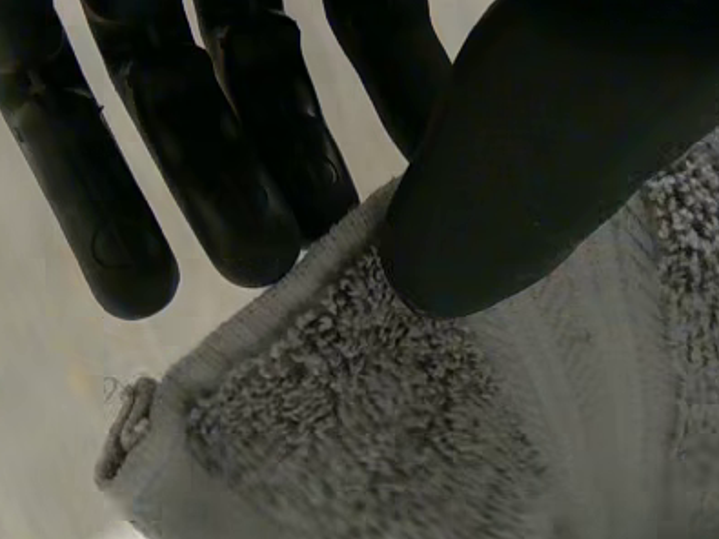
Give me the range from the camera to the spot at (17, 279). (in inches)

24.9 in

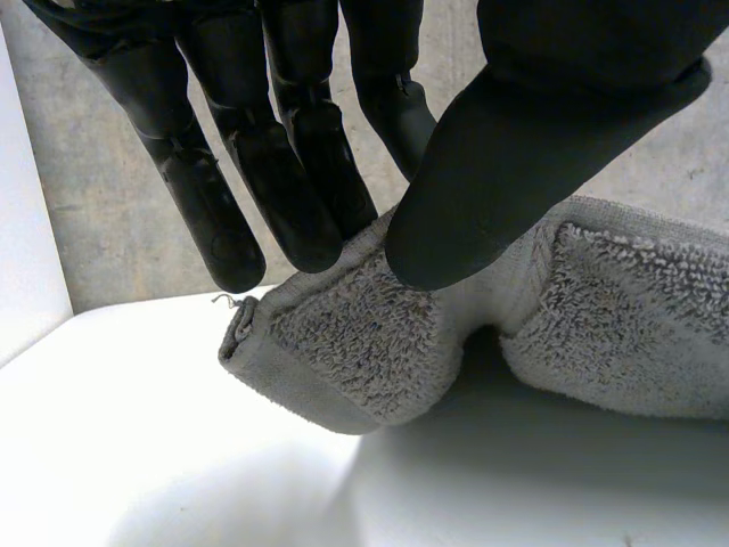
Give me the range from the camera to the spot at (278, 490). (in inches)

8.9 in

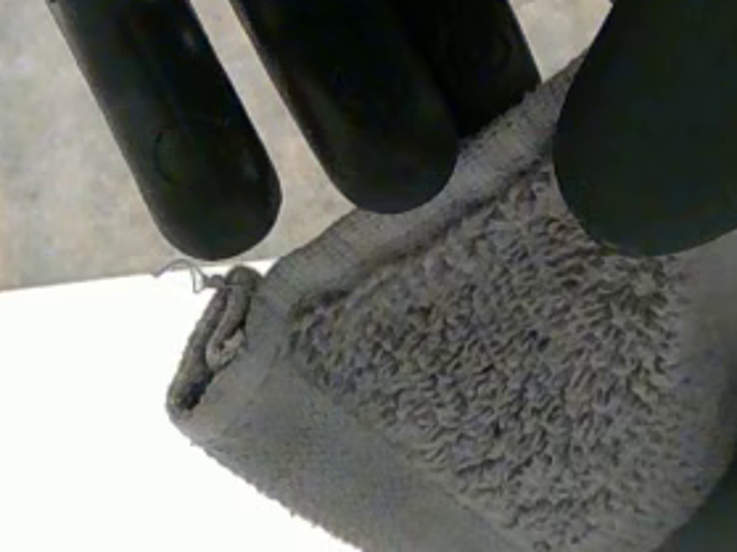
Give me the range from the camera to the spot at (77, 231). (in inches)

25.9 in

